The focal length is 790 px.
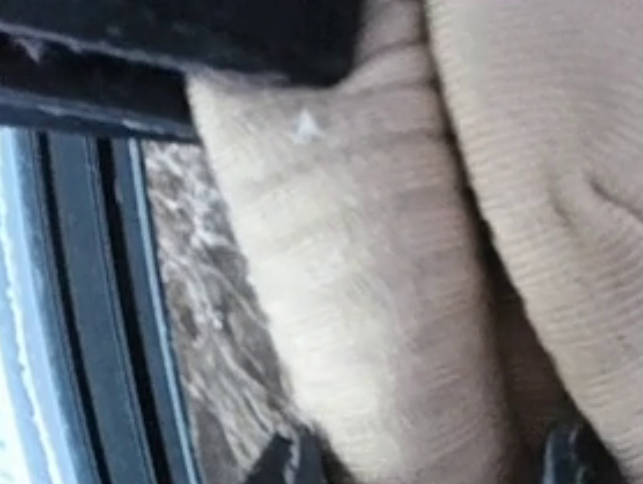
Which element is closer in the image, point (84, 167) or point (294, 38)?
point (294, 38)

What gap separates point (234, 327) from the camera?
13.7 cm

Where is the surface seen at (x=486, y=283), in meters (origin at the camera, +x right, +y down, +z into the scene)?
(0.018, 0.005, 0.083)

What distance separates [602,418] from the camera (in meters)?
0.075

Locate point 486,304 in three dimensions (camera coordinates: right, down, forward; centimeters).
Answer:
(1.8, 0.7, 8.3)

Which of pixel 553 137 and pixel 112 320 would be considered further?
pixel 112 320

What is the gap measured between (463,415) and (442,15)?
0.042 m

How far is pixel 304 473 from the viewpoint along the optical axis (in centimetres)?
7.2

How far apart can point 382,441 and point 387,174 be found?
28mm

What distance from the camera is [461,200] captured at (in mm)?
82

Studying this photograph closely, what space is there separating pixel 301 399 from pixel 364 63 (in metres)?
0.037

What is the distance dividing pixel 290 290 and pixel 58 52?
0.111ft

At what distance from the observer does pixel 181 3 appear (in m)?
0.067

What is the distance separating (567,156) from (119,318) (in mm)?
118

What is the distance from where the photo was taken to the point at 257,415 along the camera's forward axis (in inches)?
5.39

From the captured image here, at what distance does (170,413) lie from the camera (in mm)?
158

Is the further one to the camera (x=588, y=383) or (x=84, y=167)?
(x=84, y=167)

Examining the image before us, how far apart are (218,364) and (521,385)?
0.231 ft

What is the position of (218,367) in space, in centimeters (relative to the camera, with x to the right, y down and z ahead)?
(-1.9, 2.3, 14.3)

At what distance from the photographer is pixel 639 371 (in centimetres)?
7.2

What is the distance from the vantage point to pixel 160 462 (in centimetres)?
16.6
